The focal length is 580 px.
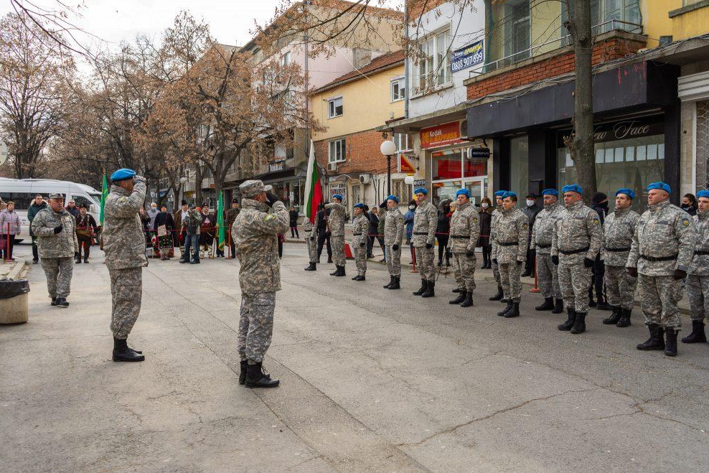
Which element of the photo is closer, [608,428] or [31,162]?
[608,428]

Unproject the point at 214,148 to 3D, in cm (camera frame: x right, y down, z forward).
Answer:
(-851, -538, 3551)

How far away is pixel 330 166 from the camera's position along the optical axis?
34585 millimetres

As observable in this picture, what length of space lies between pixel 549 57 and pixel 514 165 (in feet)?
12.6

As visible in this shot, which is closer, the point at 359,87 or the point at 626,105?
the point at 626,105

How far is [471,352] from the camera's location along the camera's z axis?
664 cm

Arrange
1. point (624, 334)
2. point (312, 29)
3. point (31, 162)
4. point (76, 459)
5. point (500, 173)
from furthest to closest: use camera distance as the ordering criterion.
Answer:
point (31, 162)
point (500, 173)
point (312, 29)
point (624, 334)
point (76, 459)

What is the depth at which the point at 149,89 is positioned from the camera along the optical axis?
1429 inches

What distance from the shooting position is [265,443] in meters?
4.10

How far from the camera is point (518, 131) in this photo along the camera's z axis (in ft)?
53.1

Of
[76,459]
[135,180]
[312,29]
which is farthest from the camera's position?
[312,29]

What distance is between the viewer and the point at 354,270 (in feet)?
50.5

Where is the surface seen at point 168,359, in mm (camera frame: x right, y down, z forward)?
(-2033, 1344, 6366)

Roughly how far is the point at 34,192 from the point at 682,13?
27.4m

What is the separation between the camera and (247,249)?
539 centimetres

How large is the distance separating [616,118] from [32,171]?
3485 cm

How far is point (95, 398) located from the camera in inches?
200

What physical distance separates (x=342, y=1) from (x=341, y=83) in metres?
22.2

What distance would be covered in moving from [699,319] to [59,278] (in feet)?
31.7

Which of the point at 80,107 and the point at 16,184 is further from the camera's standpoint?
the point at 80,107

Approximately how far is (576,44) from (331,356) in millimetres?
7662

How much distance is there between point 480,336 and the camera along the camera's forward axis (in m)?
7.49

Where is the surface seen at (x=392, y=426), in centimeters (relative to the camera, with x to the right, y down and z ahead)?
(29, 144, 440)
